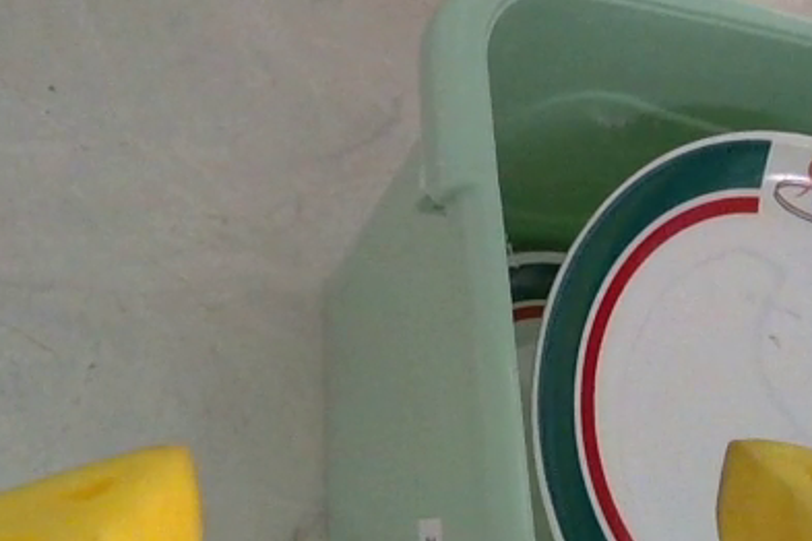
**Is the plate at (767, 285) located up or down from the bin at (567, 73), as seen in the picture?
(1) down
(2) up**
1

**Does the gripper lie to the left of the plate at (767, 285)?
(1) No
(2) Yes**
2

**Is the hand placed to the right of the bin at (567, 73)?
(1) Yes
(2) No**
2

